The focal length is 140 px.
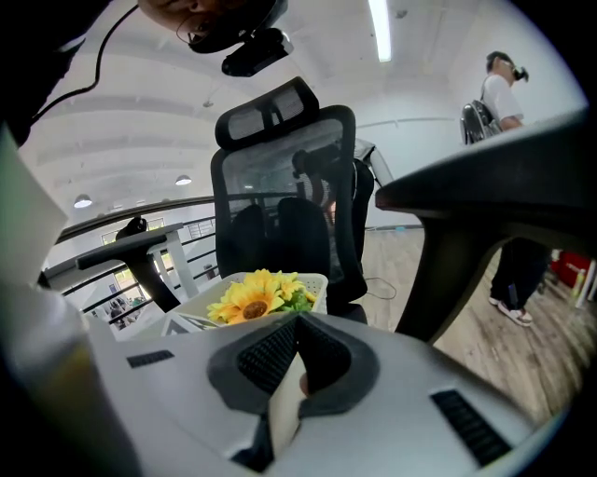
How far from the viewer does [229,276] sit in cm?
32.6

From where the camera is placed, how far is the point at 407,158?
204.5 cm

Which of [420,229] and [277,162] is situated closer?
[277,162]

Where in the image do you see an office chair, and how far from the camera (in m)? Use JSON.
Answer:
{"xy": [280, 176], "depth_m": 0.375}

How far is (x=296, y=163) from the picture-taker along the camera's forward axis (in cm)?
35.7

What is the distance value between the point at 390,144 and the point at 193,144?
17.835 ft

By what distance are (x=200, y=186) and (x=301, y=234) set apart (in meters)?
6.388

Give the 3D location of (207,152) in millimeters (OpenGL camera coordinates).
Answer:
(-3420, 3219, -4003)

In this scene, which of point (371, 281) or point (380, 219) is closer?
point (371, 281)

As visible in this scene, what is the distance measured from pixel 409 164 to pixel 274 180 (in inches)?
115.42

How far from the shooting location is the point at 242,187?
1.349ft

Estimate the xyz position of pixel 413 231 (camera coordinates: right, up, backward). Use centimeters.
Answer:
(206.6, 19.8, -225.6)

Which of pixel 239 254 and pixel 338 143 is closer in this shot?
pixel 338 143

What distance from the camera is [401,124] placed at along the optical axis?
184.0 cm

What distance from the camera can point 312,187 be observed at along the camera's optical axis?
0.346 m

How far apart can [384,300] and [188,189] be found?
7607 mm

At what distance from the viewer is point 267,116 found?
1.143 feet

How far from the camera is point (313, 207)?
348 mm
